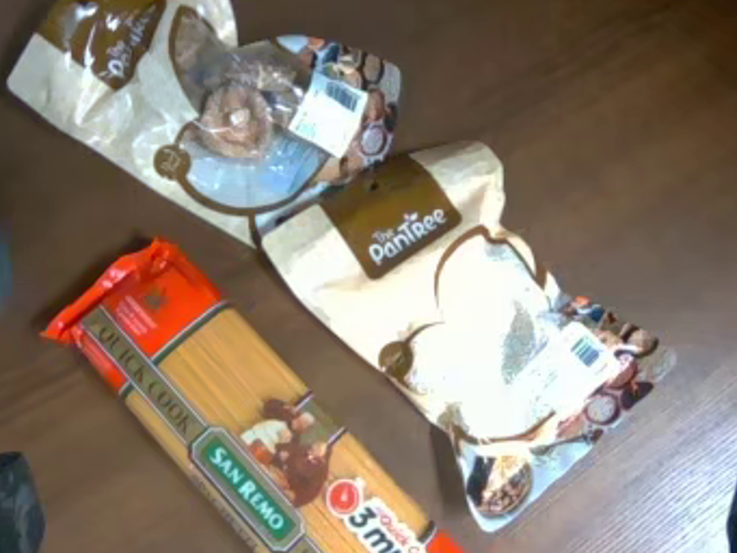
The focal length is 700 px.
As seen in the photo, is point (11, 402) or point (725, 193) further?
point (725, 193)

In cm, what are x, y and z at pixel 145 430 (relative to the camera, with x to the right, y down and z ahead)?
(-13.7, 9.5, 44.1)

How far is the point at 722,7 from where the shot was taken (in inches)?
19.99

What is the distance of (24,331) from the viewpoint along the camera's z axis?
0.453 m

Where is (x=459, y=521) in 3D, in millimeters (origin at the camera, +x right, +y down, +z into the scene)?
(55, 148, 433)

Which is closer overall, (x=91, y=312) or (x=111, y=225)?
(x=91, y=312)

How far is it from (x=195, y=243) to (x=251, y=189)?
0.051 m

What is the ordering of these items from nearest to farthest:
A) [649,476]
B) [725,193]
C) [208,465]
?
[208,465]
[649,476]
[725,193]

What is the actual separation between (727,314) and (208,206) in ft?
1.155

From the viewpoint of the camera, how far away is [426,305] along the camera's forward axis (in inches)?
17.40

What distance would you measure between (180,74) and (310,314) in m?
0.175

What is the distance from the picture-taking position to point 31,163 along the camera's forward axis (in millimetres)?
475

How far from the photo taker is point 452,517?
0.433 metres

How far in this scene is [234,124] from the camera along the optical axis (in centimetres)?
45.3

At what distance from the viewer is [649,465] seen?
1.446 ft

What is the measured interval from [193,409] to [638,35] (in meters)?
0.403

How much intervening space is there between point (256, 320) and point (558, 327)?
0.191 meters

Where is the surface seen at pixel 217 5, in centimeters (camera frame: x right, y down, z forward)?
(-9.9, -17.7, 45.0)

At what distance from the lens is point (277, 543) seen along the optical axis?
40.0 cm

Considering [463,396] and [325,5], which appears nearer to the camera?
[463,396]

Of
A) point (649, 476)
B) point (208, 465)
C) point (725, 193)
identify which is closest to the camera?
point (208, 465)

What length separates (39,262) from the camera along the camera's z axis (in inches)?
18.17

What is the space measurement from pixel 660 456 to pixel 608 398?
0.061m
